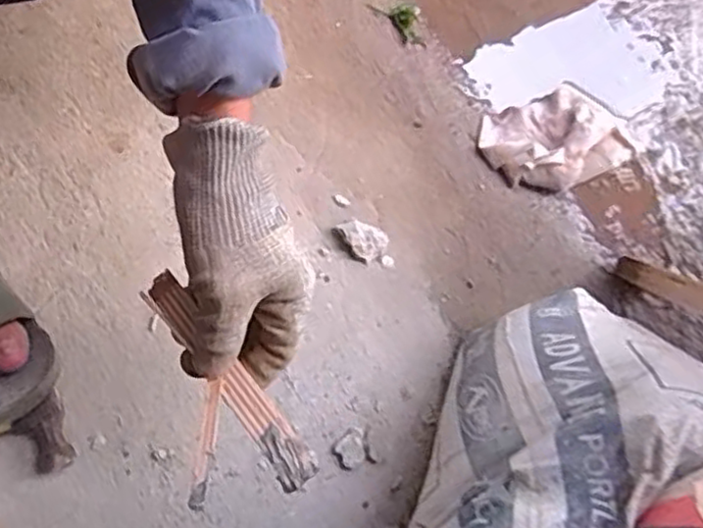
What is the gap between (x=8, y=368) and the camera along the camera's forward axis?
45.4cm

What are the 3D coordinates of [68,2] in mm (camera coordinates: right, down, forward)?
(-261, -241, 579)

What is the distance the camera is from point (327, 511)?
0.568 meters

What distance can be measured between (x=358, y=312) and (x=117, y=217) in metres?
0.228

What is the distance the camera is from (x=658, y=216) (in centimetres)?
75.6

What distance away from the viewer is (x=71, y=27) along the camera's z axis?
0.579 metres

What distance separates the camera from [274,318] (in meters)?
0.379

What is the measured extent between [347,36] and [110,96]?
0.257 metres

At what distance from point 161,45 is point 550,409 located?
0.357 metres

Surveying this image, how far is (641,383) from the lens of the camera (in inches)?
19.05

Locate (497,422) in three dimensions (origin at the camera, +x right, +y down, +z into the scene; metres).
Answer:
(0.095, 0.108, 0.516)

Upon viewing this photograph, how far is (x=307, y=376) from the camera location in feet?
1.934

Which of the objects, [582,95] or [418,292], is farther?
[582,95]

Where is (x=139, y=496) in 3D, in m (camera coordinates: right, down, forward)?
(-0.163, 0.176, 0.518)

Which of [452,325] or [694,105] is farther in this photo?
[694,105]

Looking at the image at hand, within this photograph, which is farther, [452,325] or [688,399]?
[452,325]

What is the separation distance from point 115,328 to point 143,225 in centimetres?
9.1

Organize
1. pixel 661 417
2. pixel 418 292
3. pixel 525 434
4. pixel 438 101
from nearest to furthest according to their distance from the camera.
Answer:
pixel 661 417, pixel 525 434, pixel 418 292, pixel 438 101

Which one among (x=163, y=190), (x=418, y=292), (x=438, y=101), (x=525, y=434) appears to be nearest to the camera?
(x=525, y=434)

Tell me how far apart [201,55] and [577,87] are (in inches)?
20.75

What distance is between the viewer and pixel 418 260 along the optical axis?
66.5 cm

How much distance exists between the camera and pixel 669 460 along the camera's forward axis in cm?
43.5

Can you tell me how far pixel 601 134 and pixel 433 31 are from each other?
195 millimetres
